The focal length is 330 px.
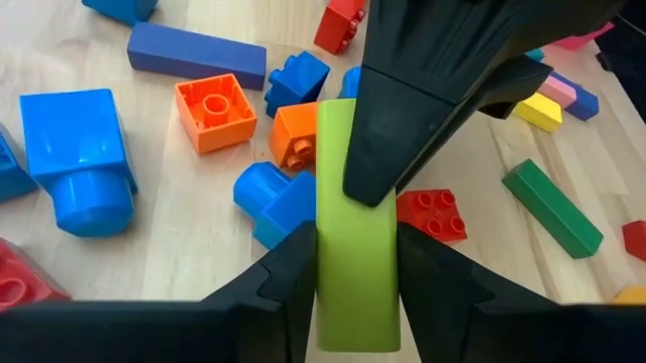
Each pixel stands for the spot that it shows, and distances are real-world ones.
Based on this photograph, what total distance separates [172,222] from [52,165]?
5.2 centimetres

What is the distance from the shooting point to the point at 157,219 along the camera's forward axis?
0.155 metres

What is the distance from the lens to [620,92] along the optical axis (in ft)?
1.215

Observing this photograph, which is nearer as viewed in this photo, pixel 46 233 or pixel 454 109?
pixel 454 109

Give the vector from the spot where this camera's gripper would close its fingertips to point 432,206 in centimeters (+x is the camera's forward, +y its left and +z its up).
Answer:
(7.6, -5.0, 0.7)

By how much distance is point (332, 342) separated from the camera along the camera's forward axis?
9.2 cm

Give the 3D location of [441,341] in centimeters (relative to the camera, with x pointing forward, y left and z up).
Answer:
(7.3, -2.6, -3.5)

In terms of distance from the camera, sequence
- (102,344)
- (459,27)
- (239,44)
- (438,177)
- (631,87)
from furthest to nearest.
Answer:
(631,87) → (438,177) → (239,44) → (459,27) → (102,344)

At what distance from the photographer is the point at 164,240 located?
152 mm

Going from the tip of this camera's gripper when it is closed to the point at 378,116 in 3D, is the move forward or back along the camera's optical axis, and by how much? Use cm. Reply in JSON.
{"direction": "back", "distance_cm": 1.8}

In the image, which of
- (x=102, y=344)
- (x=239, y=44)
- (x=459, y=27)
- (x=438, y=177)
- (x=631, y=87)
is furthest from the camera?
(x=631, y=87)

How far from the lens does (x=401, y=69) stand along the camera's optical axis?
8.8cm

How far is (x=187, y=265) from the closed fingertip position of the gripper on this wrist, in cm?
8.6

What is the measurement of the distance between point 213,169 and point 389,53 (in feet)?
0.389

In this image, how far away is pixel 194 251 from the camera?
154 millimetres

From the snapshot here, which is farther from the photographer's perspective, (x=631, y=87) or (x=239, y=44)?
(x=631, y=87)

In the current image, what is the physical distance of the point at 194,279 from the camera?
14.8 cm

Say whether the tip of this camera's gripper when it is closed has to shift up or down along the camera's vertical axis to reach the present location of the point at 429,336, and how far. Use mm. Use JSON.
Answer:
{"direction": "down", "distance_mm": 18}

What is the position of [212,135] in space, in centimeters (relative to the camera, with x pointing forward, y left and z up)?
(16.3, 5.7, 2.5)

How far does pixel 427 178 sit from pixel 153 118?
17.0 centimetres

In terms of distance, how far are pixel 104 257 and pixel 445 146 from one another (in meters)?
0.217

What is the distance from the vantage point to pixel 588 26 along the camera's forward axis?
89 millimetres

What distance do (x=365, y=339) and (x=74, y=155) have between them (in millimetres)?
127

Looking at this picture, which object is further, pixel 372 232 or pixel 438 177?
pixel 438 177

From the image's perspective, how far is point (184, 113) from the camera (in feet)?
0.549

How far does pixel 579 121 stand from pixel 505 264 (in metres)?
0.203

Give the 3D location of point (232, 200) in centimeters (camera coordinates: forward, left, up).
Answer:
(17.1, 4.9, -0.8)
